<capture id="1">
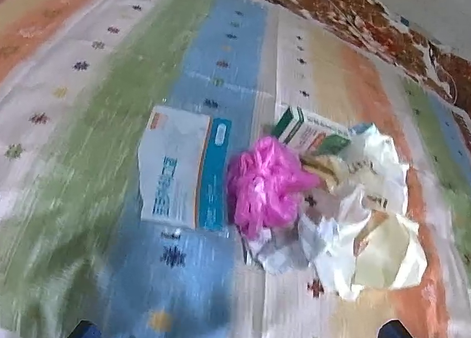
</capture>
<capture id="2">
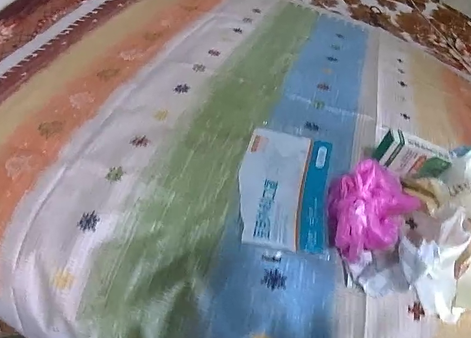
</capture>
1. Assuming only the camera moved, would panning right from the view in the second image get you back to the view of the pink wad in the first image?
Yes
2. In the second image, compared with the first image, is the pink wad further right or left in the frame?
Right
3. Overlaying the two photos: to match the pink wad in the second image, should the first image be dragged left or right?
Right
